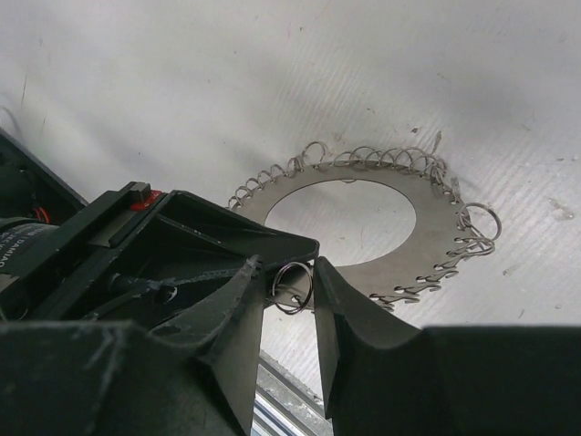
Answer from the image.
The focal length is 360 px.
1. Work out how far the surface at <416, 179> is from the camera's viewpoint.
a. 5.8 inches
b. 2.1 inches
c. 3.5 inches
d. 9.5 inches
d. 9.5 inches
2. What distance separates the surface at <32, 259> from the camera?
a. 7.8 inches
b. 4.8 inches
b. 4.8 inches
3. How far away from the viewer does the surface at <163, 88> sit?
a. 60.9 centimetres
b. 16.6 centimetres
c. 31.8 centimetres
c. 31.8 centimetres
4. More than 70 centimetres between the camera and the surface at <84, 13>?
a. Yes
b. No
b. No
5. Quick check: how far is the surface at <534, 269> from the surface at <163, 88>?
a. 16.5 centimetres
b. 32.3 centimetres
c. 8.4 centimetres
b. 32.3 centimetres
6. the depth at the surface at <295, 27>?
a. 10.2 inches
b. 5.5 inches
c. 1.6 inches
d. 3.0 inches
a. 10.2 inches
